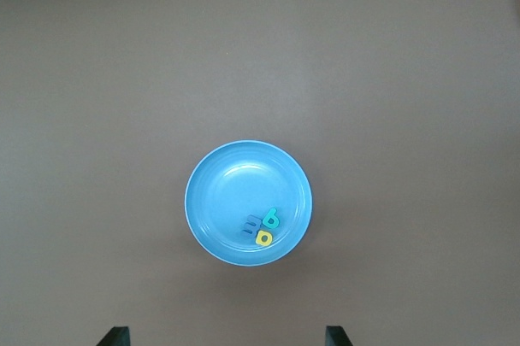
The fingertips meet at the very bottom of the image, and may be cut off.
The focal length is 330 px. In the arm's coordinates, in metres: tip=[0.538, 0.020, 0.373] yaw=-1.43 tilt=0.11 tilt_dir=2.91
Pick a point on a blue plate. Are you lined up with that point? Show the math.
Blue plate: at (248, 181)
Where the gripper would land: (252, 202)
Gap right in the picture ≈ -0.007 m
Gap up in the picture ≈ 0.034 m
Picture right, in the arm's axes = (cos(yaw), sin(yaw)) = (cos(-1.43), sin(-1.43)) = (0.140, -0.990)
Picture up, in the arm's axes = (-sin(yaw), cos(yaw)) = (0.990, 0.140)
Move = gap right × picture right + gap up × picture up = -0.007 × (0.140, -0.990) + 0.034 × (0.990, 0.140) = (0.033, 0.012) m
Goal = tip + move = (0.538, 0.020) + (0.033, 0.012) = (0.571, 0.032) m
Distance to move = √(0.033² + 0.012²) = 0.035 m
Lined up (within 0.02 m)? 0.035 ≥ 0.02, so no
